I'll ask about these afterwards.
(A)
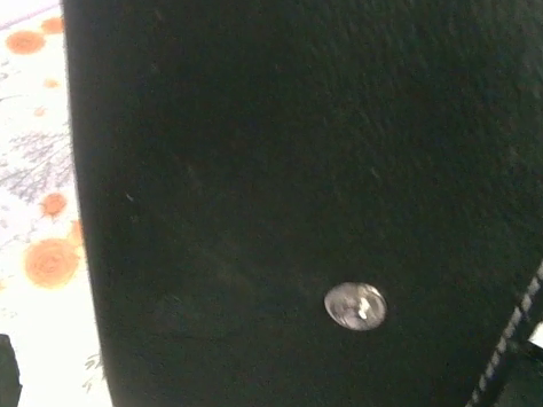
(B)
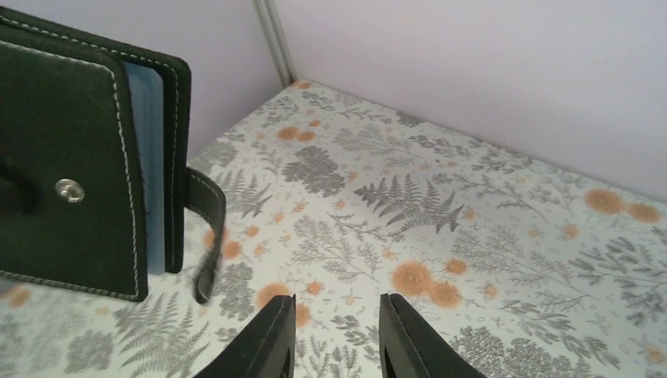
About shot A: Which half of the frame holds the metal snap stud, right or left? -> right
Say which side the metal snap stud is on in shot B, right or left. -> left
